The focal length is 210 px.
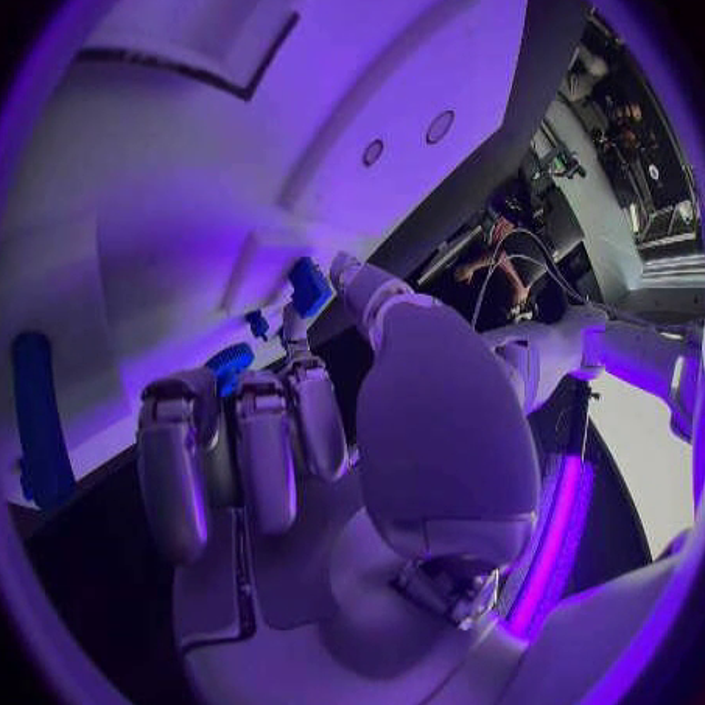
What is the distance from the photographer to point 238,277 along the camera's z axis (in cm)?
10.0

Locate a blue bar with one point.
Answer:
(36, 416)

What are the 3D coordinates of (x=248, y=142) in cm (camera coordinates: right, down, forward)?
(-3.5, -5.6, 5.1)

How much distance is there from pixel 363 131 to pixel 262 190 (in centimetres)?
4.6

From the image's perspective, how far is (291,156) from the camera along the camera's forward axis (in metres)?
0.067

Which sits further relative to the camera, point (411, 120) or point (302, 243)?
point (302, 243)

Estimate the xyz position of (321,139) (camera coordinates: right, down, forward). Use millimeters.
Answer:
(-12, -68, 66)

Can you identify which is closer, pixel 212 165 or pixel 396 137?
pixel 212 165

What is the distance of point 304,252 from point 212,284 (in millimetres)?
58

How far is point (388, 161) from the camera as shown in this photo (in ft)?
0.312

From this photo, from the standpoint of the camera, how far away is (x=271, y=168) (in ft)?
0.217

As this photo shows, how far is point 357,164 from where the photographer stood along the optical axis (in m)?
0.085

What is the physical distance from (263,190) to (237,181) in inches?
0.54

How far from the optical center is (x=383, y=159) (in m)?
0.092

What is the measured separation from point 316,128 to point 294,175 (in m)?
0.019

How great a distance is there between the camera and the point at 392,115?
2.66 inches

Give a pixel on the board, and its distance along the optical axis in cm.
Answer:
(217, 148), 4.6 cm

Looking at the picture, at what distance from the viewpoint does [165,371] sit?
0.366 ft

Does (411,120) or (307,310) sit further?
(307,310)
